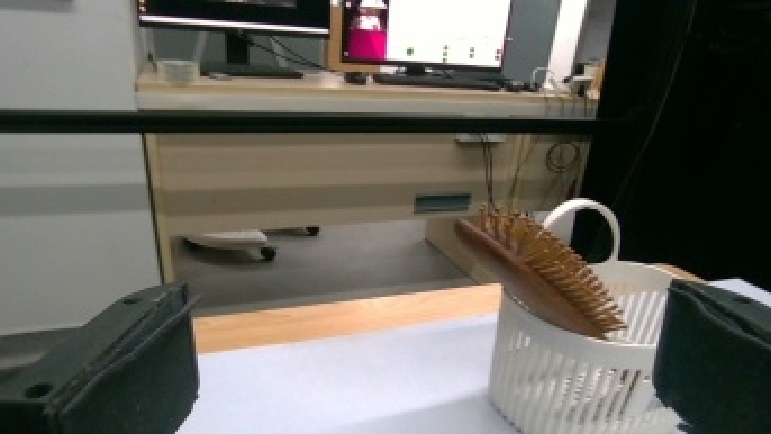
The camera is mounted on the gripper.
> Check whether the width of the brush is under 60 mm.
yep
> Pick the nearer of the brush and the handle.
the brush
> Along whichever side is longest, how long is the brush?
110 mm
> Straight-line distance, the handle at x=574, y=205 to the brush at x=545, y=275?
115 mm
